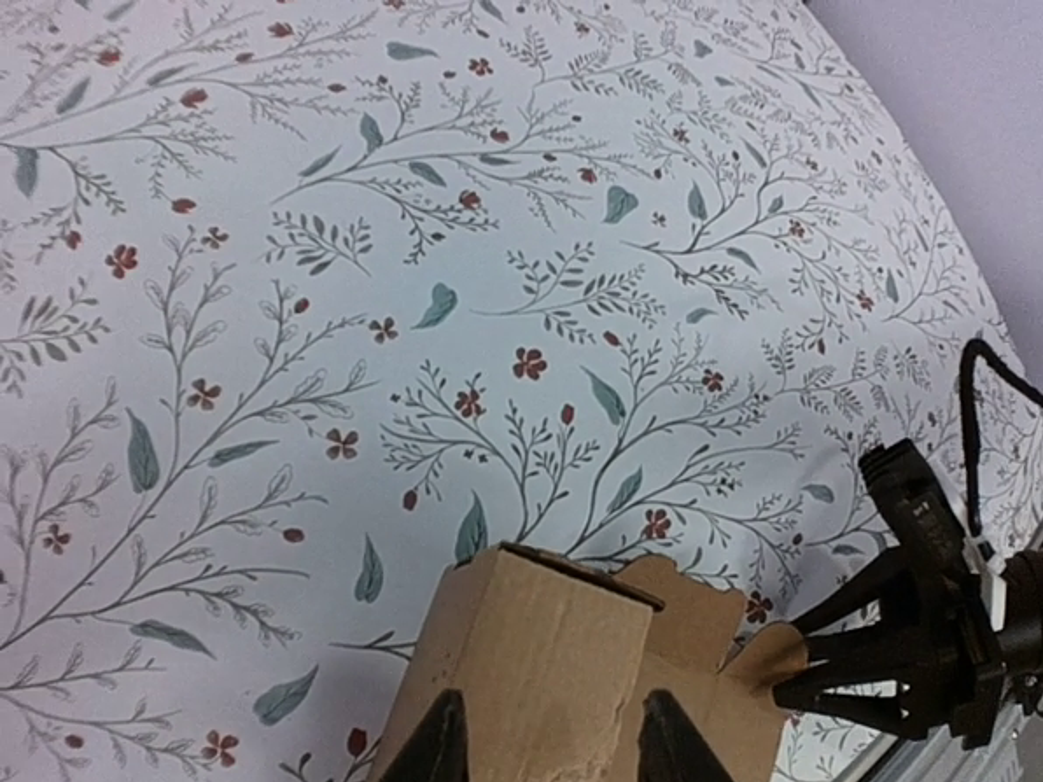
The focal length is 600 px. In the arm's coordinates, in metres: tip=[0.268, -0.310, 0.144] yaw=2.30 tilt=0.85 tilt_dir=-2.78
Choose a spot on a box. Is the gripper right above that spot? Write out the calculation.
Box: at (553, 648)
Going straight down, the gripper lands at: (480, 687)
Offset right in the picture ≈ 0.020 m
Offset up in the picture ≈ 0.010 m
Picture right, in the arm's axes = (cos(yaw), sin(yaw)) = (cos(2.30), sin(2.30)) = (-0.666, 0.746)
Picture up, in the arm's axes = (-sin(yaw), cos(yaw)) = (-0.746, -0.666)
Move = offset right × picture right + offset up × picture up = 0.020 × (-0.666, 0.746) + 0.010 × (-0.746, -0.666) = (-0.021, 0.008) m
New position = tip + move = (0.268, -0.310) + (-0.021, 0.008) = (0.247, -0.302) m
Distance to move = √((-0.021)² + 0.008²) = 0.022 m
Lined up (within 0.02 m)? 0.022 ≥ 0.02, so no
